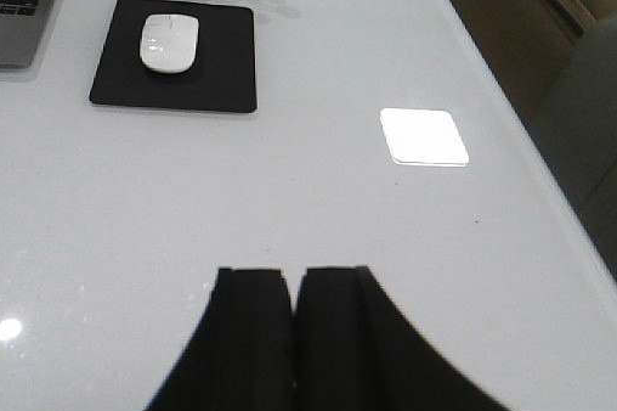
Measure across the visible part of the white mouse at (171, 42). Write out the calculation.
Physical size ≈ 5.9 cm
Endpoints: (141, 38), (196, 47)
Size in the image = √((196 - 141)² + (47 - 38)²) = 56 px
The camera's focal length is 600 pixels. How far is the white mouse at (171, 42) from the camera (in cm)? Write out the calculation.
Distance from the camera = focal length × physical size / size in the image = 600 × 5.9 / 56 = 63.2 cm
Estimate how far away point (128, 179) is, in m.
0.516
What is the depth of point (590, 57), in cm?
82.4
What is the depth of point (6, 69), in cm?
60.2
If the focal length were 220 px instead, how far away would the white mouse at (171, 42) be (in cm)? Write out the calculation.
Distance from the camera = focal length × physical size / size in the image = 220 × 5.9 / 56 = 23.2 cm
